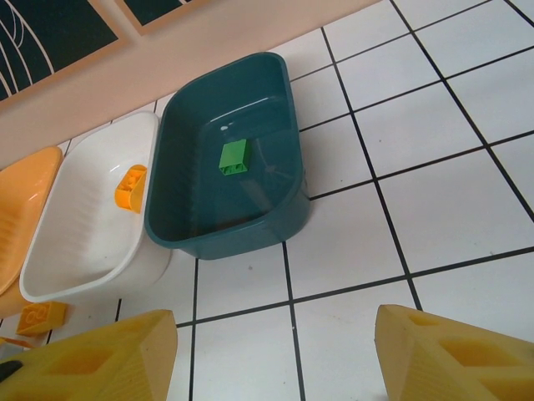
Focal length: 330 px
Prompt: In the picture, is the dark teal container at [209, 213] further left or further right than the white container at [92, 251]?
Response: right

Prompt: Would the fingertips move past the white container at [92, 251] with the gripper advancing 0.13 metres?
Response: no

